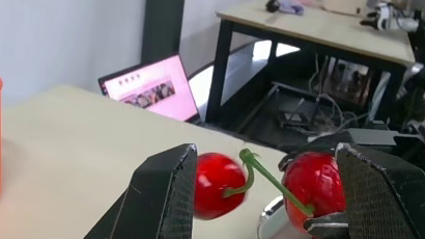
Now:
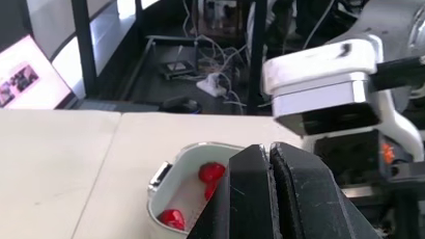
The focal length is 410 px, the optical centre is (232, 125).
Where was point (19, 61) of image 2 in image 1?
[164, 75]
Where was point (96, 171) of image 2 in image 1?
hidden
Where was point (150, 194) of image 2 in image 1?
[262, 220]
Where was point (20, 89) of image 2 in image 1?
[157, 99]
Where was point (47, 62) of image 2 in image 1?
[185, 82]
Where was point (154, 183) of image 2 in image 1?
[268, 211]
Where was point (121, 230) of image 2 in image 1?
out of view
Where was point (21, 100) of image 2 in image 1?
[156, 108]
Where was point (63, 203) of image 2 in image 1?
hidden
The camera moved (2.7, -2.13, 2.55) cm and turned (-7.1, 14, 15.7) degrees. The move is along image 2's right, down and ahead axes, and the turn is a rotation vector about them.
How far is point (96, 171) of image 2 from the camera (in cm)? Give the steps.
Same point in image 1: hidden, so can't triangulate
Estimated depth ≈ 54.4 cm
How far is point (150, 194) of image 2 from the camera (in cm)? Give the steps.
Same point in image 1: (262, 220)
Lens distortion: small
Corrected for the turn = (262, 220) rotated by (7.1, -14, -15.7) degrees = (180, 171)
Shift in x = 180 - 150 = 30 px
Pixels from centre = 180 - 232 = -52 px
Depth = (focal length × move right - pixels from centre × move ahead) / shift = (410 × 2.7 - (-52) × 2.55) / 30 = (1107 - (-132.6)) / 30 = 1239.6 / 30 = 41.3 cm
